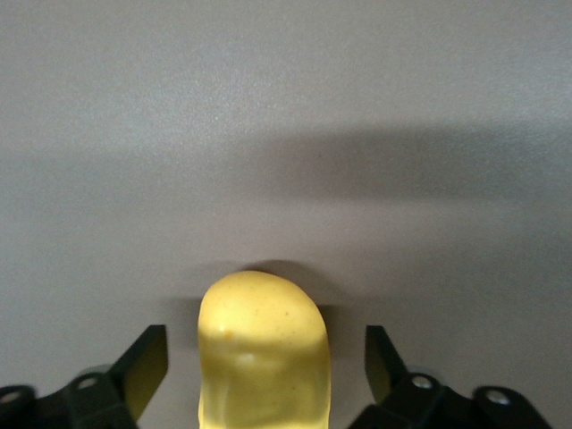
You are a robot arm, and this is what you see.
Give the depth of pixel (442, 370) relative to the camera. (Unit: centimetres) Roughly 16.4 centimeters from the viewpoint.
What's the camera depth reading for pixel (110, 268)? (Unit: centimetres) 17.4 centimeters or so.
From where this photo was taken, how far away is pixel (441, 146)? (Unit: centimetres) 14.4 centimeters or so.
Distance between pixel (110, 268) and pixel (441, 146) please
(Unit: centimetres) Approximately 16.6 centimeters.
